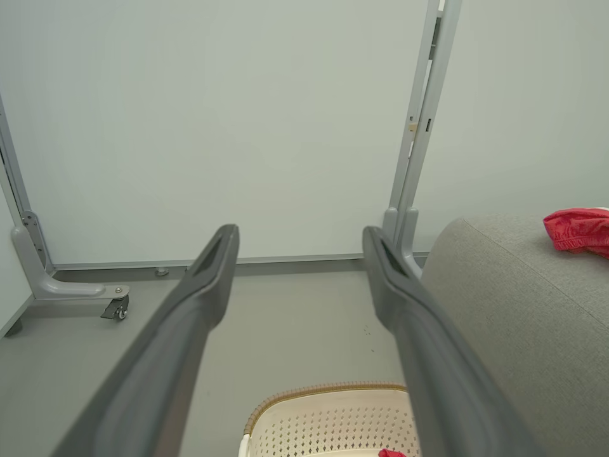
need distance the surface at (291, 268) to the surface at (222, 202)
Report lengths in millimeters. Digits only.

325

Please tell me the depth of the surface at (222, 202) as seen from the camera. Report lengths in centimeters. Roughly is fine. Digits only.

82

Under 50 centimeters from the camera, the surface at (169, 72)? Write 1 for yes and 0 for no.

0

